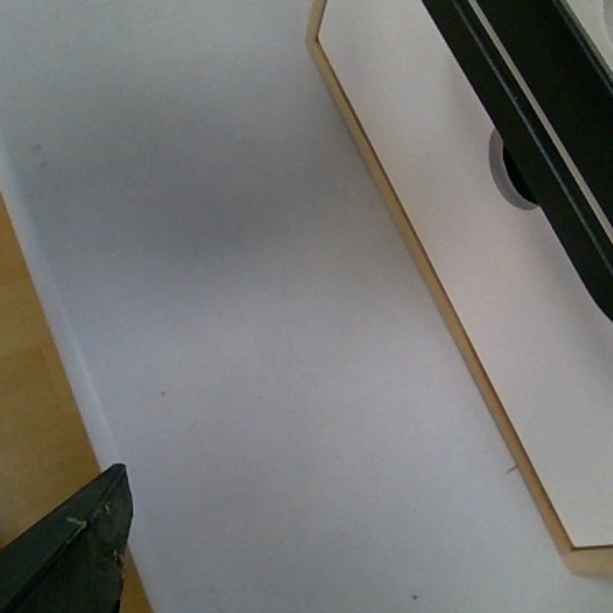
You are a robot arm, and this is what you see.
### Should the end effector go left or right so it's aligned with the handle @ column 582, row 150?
right

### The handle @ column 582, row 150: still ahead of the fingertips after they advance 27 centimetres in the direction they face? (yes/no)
No

